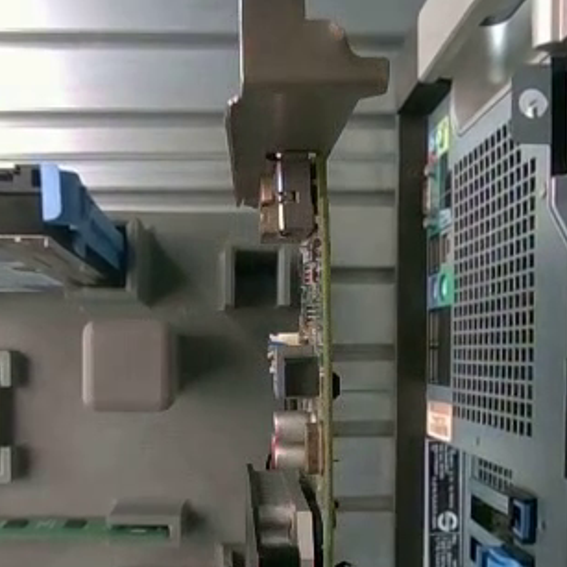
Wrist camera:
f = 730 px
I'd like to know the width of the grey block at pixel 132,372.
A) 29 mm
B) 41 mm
A) 29 mm
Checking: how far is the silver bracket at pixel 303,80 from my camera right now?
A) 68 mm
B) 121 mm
B) 121 mm
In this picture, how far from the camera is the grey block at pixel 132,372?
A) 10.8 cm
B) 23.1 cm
B) 23.1 cm
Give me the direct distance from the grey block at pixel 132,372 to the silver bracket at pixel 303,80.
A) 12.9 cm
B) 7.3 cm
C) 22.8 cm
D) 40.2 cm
A) 12.9 cm
